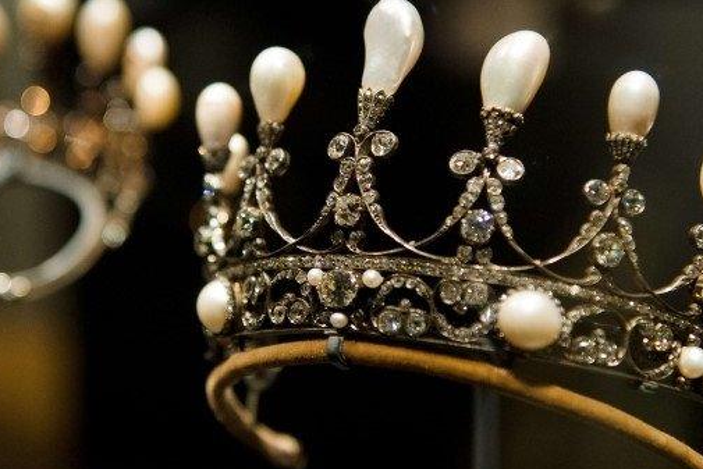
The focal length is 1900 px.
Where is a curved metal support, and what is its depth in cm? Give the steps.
Pixel: (71, 249)
Opposite edges: (32, 298), (82, 176)
Size in pixels = sqrt((82 - 32)^2 + (298 - 176)^2) = 132 px
Actual size: about 5.2 cm
Depth = focal length * actual size / size in pixels = 1900 * 5.2 / 132 = 74.8 cm
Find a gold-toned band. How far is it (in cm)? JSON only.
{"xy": [457, 373], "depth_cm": 50.7}
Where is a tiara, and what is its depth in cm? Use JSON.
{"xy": [458, 260], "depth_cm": 50.6}
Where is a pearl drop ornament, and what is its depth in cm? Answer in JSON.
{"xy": [391, 43], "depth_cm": 51.3}
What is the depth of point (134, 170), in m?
0.730
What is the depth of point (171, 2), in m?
0.733
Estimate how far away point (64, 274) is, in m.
0.750
